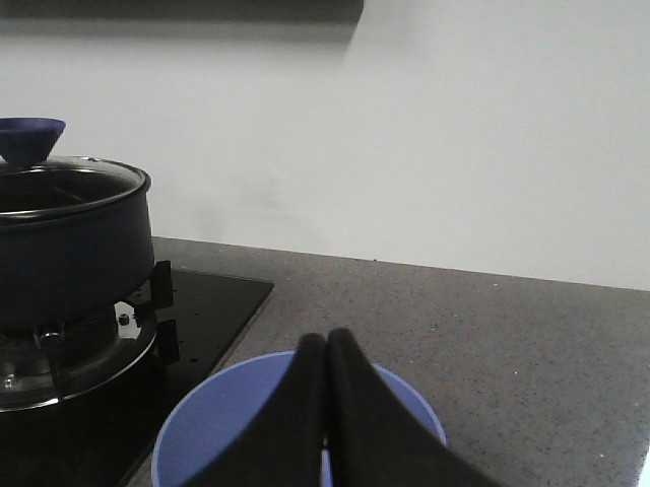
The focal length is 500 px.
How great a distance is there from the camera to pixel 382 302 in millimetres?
538

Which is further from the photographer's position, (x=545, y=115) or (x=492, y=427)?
(x=545, y=115)

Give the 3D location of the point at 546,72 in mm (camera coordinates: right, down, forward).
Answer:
(234, -173, 539)

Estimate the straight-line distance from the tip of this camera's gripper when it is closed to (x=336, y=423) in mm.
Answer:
29

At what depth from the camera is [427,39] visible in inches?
21.85

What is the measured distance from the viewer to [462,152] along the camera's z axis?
0.586 metres

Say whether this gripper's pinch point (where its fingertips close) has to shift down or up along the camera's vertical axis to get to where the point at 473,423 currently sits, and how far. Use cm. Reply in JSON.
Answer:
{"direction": "down", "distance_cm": 10.9}

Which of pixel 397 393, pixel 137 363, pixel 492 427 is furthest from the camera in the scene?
pixel 137 363

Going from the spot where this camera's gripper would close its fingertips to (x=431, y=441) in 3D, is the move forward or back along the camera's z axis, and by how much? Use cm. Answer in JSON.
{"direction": "back", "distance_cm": 4.7}

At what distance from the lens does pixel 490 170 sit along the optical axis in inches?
23.05

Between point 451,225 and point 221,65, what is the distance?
0.343 metres

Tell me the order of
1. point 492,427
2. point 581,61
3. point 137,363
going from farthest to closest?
point 581,61 > point 137,363 > point 492,427

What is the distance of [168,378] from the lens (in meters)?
0.410

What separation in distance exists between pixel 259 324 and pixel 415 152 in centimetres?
27.5

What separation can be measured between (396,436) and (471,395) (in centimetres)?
35.9

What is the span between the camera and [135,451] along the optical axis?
1.109 feet

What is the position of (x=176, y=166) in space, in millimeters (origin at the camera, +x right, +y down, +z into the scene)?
(-204, -88, 666)

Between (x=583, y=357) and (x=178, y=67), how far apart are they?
1.806 feet

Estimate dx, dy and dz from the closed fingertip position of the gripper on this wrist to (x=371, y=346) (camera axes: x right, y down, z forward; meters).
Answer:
(0.038, 0.073, 0.344)

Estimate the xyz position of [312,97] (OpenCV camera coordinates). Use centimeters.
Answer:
(-2.0, -16.3, 60.1)

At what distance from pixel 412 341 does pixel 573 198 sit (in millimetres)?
267

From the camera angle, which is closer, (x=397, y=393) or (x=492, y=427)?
(x=397, y=393)

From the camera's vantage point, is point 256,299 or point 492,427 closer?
point 492,427

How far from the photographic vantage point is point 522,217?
1.948 ft

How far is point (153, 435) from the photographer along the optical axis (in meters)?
0.351

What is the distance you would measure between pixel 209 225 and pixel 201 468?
0.435 metres

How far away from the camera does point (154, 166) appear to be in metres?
0.673
